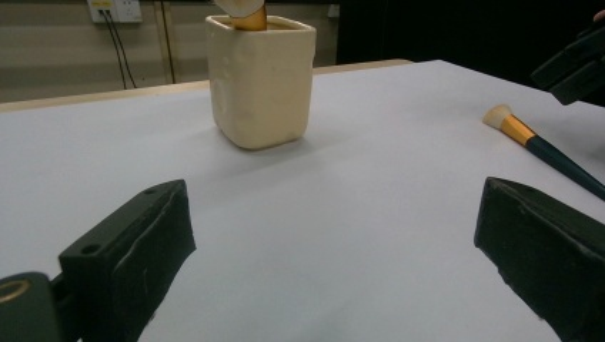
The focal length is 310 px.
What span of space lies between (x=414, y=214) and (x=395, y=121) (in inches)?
7.06

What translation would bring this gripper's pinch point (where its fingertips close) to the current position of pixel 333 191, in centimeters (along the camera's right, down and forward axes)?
(1.5, 1.0, 14.4)

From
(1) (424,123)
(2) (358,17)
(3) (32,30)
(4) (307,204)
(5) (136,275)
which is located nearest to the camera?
(5) (136,275)

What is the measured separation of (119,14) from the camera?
118.3 centimetres

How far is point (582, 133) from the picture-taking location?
0.405 metres

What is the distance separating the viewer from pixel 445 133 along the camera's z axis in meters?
0.373

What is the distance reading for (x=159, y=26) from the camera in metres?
1.301

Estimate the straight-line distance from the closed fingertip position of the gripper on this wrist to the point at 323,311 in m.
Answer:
0.087

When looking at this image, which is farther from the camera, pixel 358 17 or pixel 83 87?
pixel 358 17

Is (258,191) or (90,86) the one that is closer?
(258,191)

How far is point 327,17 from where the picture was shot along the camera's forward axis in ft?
5.841

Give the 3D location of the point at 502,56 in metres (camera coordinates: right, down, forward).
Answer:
(0.679, -0.391, 1.044)

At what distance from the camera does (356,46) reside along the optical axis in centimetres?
147.1

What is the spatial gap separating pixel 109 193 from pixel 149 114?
5.77 inches

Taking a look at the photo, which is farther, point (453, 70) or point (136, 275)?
point (453, 70)

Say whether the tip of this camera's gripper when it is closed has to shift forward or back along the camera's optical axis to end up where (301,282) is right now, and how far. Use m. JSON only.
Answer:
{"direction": "forward", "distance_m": 0.067}

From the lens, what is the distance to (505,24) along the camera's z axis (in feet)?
3.325

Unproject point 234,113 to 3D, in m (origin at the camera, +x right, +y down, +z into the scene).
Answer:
(-0.061, -0.052, 0.275)

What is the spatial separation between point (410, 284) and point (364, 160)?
142 mm

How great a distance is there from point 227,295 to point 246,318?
0.057ft

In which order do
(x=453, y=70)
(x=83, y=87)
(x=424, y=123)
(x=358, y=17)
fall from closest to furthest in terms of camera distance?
1. (x=424, y=123)
2. (x=453, y=70)
3. (x=83, y=87)
4. (x=358, y=17)

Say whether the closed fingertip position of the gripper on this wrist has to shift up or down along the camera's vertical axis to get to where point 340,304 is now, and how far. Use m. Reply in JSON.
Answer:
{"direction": "down", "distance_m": 0.066}

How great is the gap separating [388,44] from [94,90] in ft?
4.335

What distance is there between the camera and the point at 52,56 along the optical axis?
3.707 ft

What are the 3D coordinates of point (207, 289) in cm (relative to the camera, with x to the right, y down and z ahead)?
(-5.3, 6.6, 17.2)

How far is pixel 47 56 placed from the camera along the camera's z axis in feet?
3.682

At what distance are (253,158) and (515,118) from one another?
1.047ft
